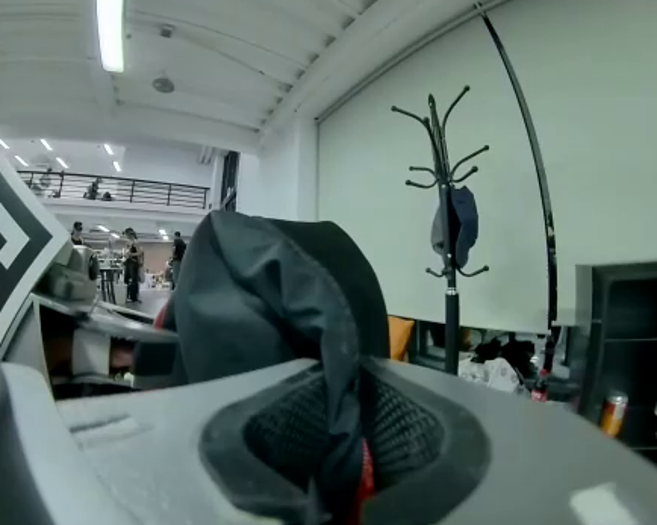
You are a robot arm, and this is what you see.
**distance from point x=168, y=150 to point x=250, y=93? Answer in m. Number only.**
6.08

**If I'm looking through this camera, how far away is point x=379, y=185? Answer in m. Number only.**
1.48

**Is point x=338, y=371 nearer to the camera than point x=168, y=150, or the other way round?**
point x=338, y=371

